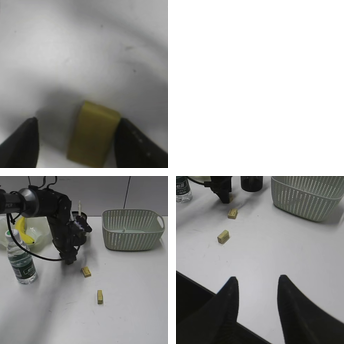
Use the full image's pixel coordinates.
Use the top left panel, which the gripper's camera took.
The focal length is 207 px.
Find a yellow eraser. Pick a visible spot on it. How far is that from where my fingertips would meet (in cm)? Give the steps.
Where the fingertips would meet: pixel (76, 138), depth ≈ 12.0 cm
Yellow eraser: pixel (92, 138), depth ≈ 11.8 cm
Forward = object depth - fingertip depth = 11.8 - 12.0 = -0.2 cm
Right of the fingertips ≈ 0.9 cm
Down from the fingertips ≈ -0.1 cm
Distance = sqrt(forward^2 + right^2 + down^2) = sqrt((-0.2)^2 + 0.9^2 + (-0.1)^2) = 0.9 cm
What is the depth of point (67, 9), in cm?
11.5
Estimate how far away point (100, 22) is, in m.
0.11
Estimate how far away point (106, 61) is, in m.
0.12
